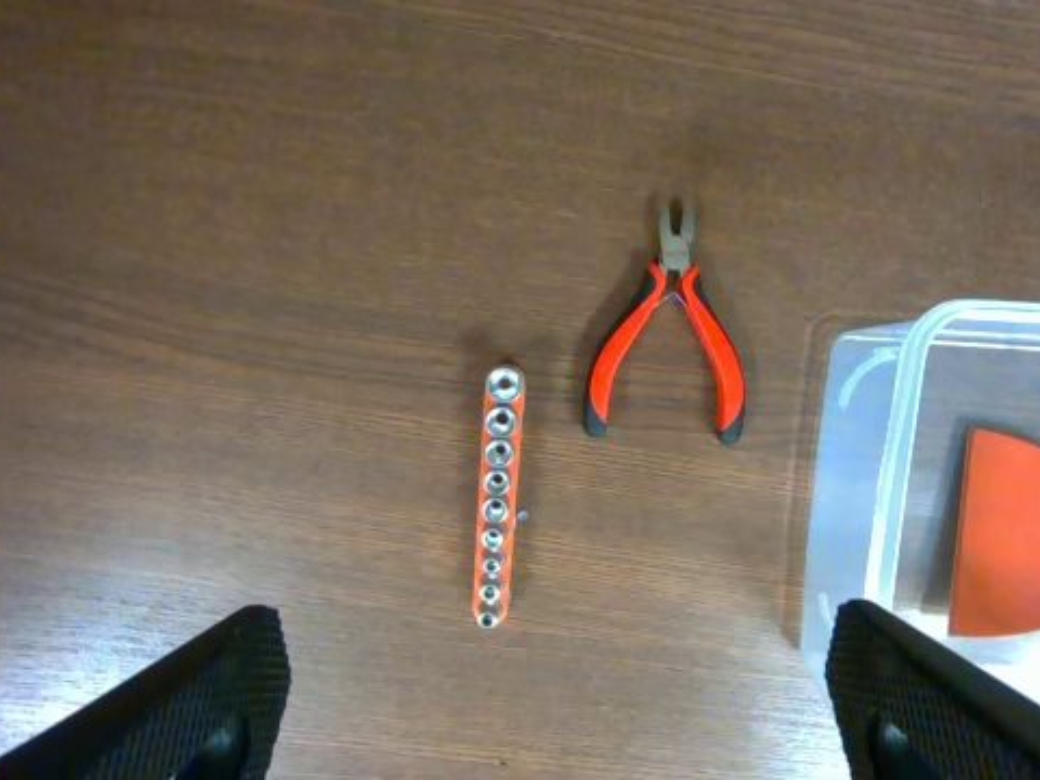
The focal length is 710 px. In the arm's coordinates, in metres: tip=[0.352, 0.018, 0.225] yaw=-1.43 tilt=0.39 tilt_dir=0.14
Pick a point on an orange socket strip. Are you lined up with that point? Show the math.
Orange socket strip: pixel (505, 399)
Spot straight below the gripper: (560, 432)
Error right in the picture: about -0.024 m
Error up in the picture: about 0.017 m
Picture right, in the arm's axes = (cos(yaw), sin(yaw)) = (cos(-1.43), sin(-1.43)) = (0.140, -0.990)
Picture up, in the arm's axes = (-sin(yaw), cos(yaw)) = (0.990, 0.140)
Move = error right * picture right + error up * picture up = -0.024 * (0.140, -0.990) + 0.017 * (0.990, 0.140) = (0.013, 0.026) m
New position = tip + move = (0.352, 0.018) + (0.013, 0.026) = (0.365, 0.044) m
Distance to move = sqrt(0.013^2 + 0.026^2) = 0.029 m
Lined up (within 0.02 m)? 0.029 >= 0.02, so no
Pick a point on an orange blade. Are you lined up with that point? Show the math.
Orange blade: pixel (1030, 495)
Spot straight below the gripper: (560, 432)
Error right in the picture: about 0.219 m
Error up in the picture: about -0.026 m
Picture right, in the arm's axes = (cos(yaw), sin(yaw)) = (cos(-1.43), sin(-1.43)) = (0.140, -0.990)
Picture up, in the arm's axes = (-sin(yaw), cos(yaw)) = (0.990, 0.140)
Move = error right * picture right + error up * picture up = 0.219 * (0.140, -0.990) + (-0.026) * (0.990, 0.140) = (0.005, -0.220) m
New position = tip + move = (0.352, 0.018) + (0.005, -0.220) = (0.357, -0.202) m
Distance to move = sqrt(0.005^2 + (-0.220)^2) = 0.220 m
Lined up (within 0.02 m)? 0.220 >= 0.02, so no
